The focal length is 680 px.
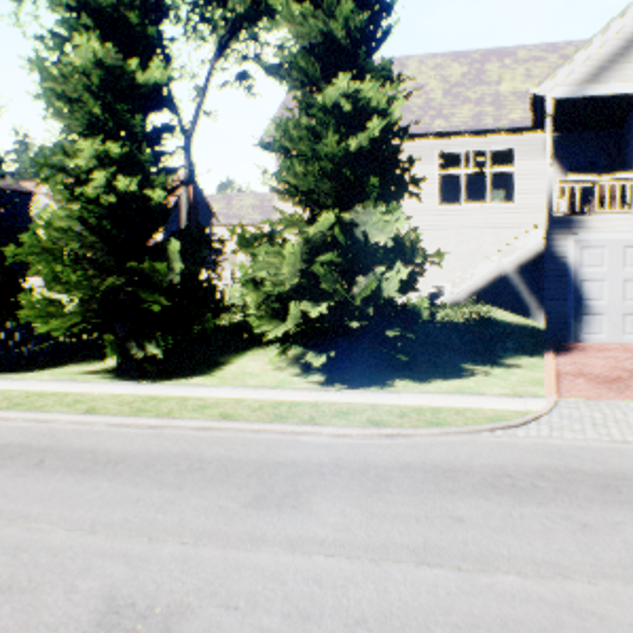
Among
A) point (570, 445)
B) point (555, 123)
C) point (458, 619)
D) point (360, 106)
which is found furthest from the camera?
point (555, 123)

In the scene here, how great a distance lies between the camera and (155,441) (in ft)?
35.1

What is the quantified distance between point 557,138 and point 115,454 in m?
18.8

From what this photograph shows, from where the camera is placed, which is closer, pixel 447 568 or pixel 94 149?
pixel 447 568

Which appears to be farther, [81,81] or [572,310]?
[572,310]

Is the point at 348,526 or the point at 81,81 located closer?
the point at 348,526

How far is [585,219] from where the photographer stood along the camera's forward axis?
18001 mm

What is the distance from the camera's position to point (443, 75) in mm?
27118

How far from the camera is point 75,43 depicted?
1535 centimetres

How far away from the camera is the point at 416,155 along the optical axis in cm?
2437

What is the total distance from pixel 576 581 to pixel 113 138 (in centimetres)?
1456

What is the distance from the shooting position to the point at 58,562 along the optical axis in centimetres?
628

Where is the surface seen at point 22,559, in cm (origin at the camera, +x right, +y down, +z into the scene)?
(-261, 219, 635)

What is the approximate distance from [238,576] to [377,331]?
31.8ft

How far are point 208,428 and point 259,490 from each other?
3.47 meters

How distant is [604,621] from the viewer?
479cm

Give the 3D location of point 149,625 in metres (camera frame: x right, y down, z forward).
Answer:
(-1.20, 2.27, 5.10)

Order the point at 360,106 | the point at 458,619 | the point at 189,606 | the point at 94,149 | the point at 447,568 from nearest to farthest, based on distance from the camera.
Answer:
the point at 458,619
the point at 189,606
the point at 447,568
the point at 360,106
the point at 94,149

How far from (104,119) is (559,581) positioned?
47.9 feet

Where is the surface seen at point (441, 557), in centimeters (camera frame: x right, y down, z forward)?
(114, 215, 598)

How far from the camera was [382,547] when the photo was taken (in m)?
6.27

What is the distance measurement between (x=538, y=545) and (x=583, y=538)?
475 millimetres

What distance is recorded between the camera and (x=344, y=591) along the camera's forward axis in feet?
17.9
